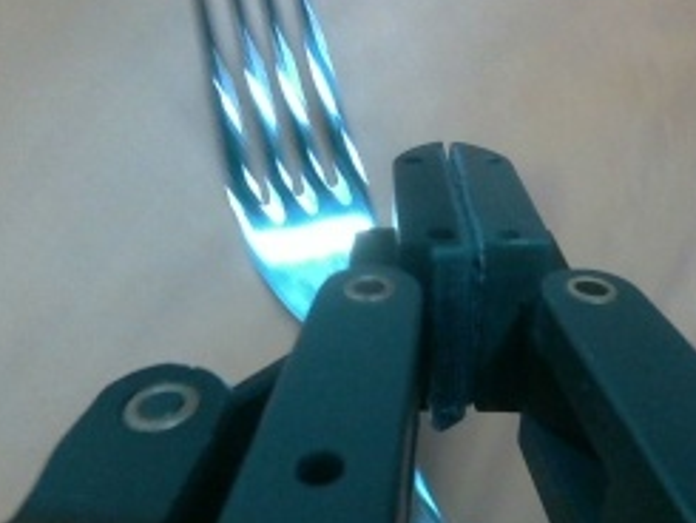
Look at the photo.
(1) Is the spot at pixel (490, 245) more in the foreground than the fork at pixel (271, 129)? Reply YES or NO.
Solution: YES
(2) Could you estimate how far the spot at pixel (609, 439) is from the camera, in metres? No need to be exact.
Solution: Roughly 0.06 m from the viewpoint.
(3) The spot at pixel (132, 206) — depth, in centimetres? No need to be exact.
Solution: Close to 11 cm.
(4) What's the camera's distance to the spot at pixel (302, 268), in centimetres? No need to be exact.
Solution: That's 11 cm.
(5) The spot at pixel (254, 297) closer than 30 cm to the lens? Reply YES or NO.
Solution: YES
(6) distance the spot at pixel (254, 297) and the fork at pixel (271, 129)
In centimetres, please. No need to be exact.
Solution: approx 3 cm
